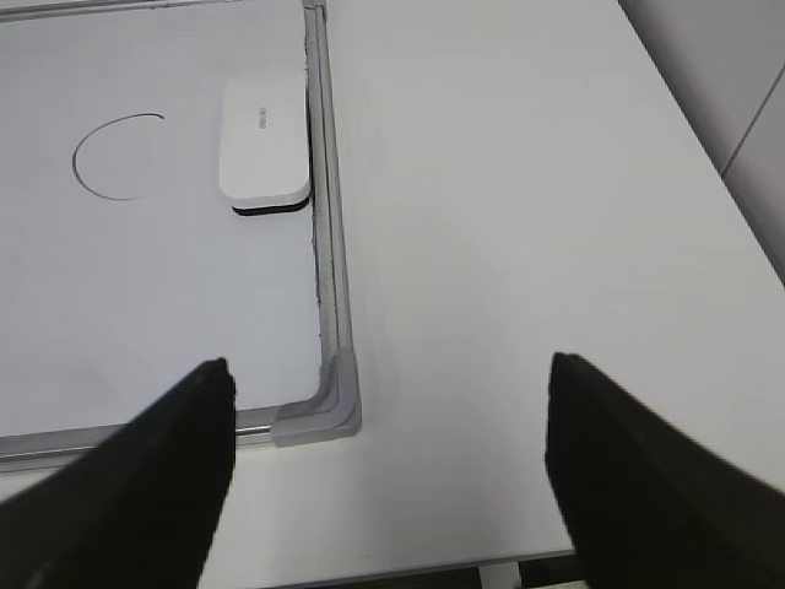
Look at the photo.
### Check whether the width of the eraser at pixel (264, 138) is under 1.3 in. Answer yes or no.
No

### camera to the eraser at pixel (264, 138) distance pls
42.4 cm

